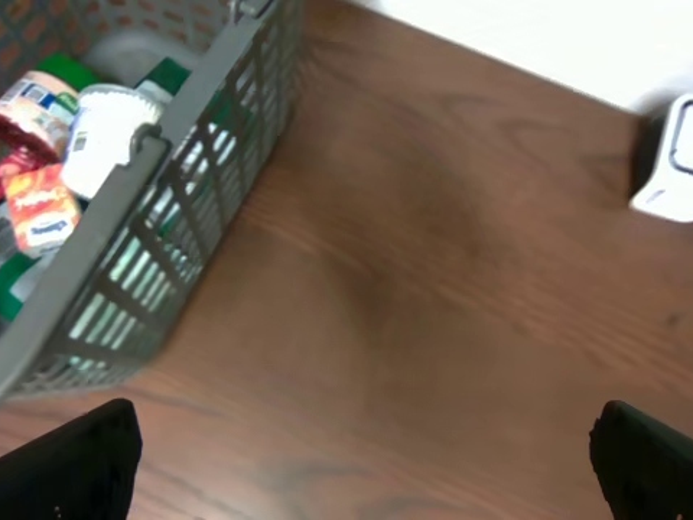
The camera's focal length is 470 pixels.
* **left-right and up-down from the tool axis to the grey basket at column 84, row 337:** 0.149 m left, 0.072 m down
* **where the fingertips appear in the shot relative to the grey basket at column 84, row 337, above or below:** below
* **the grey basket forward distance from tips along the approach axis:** 0.131 m
